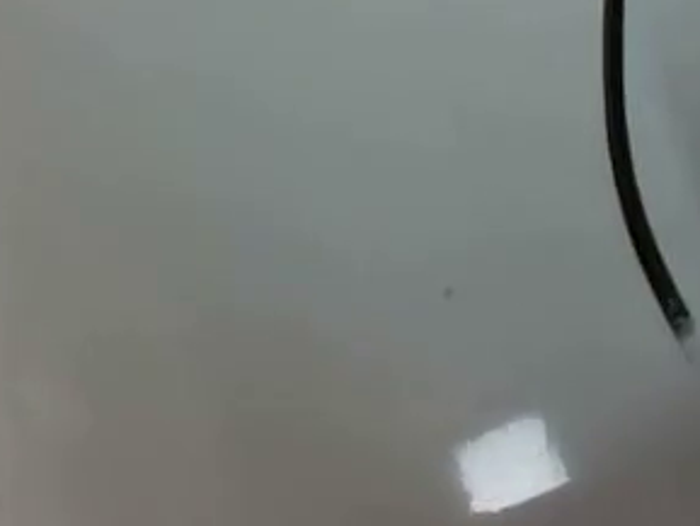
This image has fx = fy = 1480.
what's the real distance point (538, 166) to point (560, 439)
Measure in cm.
2.6
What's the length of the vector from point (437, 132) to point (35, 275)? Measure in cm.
4.0
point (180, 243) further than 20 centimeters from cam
no
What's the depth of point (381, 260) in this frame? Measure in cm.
14.1
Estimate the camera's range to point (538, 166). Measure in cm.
14.4
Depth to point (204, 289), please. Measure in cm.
13.8
